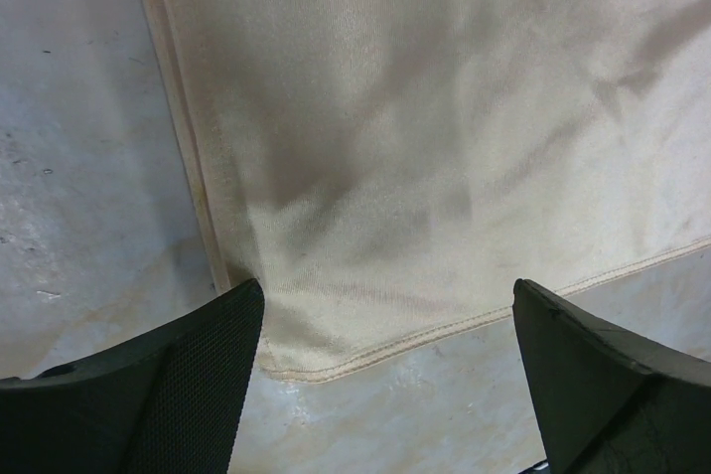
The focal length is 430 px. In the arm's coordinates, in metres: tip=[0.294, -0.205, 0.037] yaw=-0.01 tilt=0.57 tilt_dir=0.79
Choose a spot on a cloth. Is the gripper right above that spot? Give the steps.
Cloth: pixel (420, 133)
Spot straight below the gripper: (365, 262)
Gap right in the image ≈ 0.021 m
Gap up in the image ≈ 0.048 m
Image right, in the arm's axes = (cos(yaw), sin(yaw)) = (cos(-0.01), sin(-0.01)) = (1.000, -0.010)
Image up, in the arm's axes = (-sin(yaw), cos(yaw)) = (0.010, 1.000)
Move = gap right * image right + gap up * image up = 0.021 * (1.000, -0.010) + 0.048 * (0.010, 1.000) = (0.021, 0.048) m
Target = tip + move = (0.294, -0.205) + (0.021, 0.048) = (0.315, -0.157) m
Length of the move = sqrt(0.021^2 + 0.048^2) = 0.052 m
Lined up (within 0.02 m)? 0.052 >= 0.02, so no
